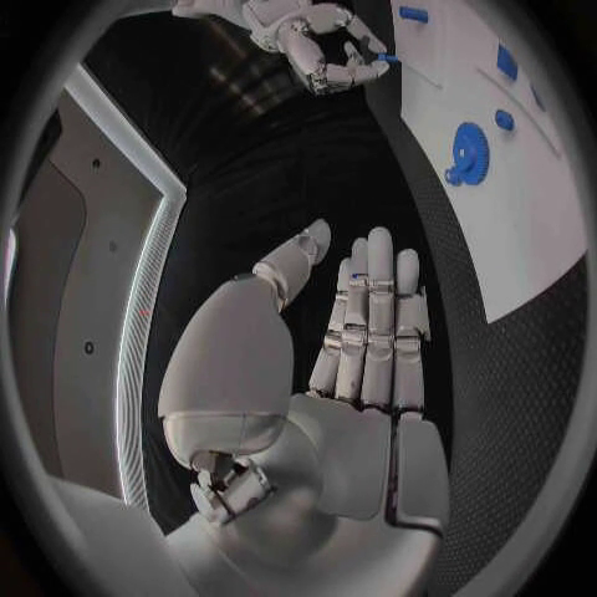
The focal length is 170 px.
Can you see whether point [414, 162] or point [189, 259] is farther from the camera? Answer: Point [189, 259]
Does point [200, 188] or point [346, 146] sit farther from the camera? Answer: Point [200, 188]
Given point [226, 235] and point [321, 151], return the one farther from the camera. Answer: Point [226, 235]
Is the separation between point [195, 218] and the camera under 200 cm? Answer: Yes
